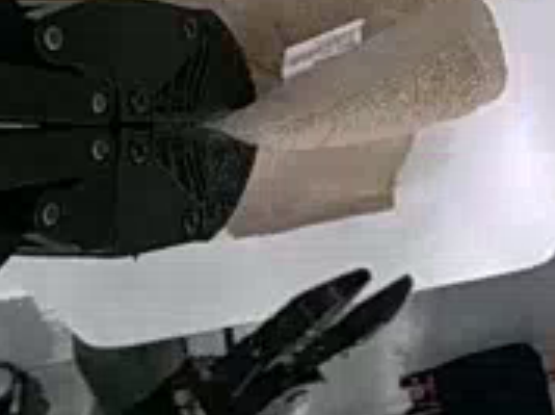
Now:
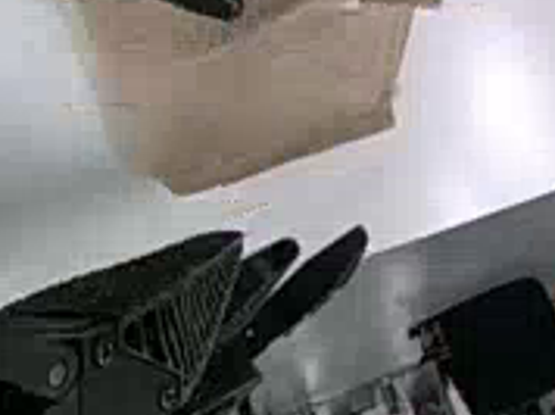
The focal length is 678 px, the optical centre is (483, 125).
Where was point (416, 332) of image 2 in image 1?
[407, 382]
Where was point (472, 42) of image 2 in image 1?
[458, 150]
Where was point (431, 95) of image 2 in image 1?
[425, 182]
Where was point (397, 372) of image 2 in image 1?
out of view
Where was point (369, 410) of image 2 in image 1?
out of view
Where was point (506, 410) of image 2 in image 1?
out of view
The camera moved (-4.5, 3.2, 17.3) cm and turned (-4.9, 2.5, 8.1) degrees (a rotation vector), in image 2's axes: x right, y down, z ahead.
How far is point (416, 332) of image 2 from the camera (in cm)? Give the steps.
Match in image 1: (407, 382)
Lens distortion: small
With the camera's turn undone = (407, 382) rotated by (4.9, -2.5, -8.1) degrees = (412, 329)
Shift in x = 412 - 416 = -4 px, too small to triangulate
Depth by eye ≈ 536.9 cm
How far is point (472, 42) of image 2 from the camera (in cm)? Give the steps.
Match in image 1: (458, 150)
Lens distortion: small
With the camera's turn undone = (458, 150) rotated by (4.9, -2.5, -8.1) degrees = (428, 98)
Shift in y = 98 - 42 = 56 px
Pixels from centre = 98 - 125 = -27 px
Depth = (focal length · move down - pixels from centre · move ahead) / shift = (678 · 3.2 - (-27) · 17.3) / 56 = (2169.6 - (-467.1)) / 56 = 2636.7 / 56 = 47.1 cm
